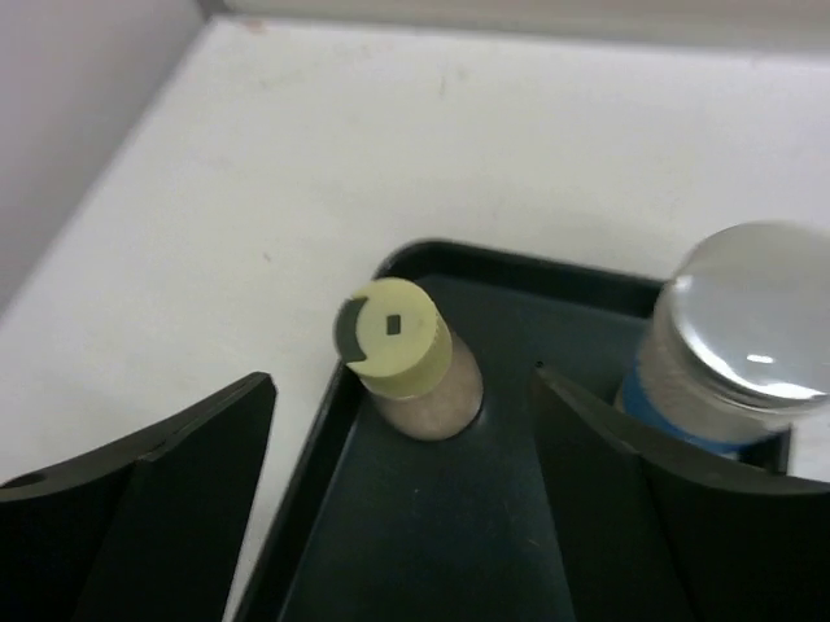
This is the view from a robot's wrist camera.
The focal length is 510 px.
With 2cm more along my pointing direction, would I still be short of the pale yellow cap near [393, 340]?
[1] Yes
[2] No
[1]
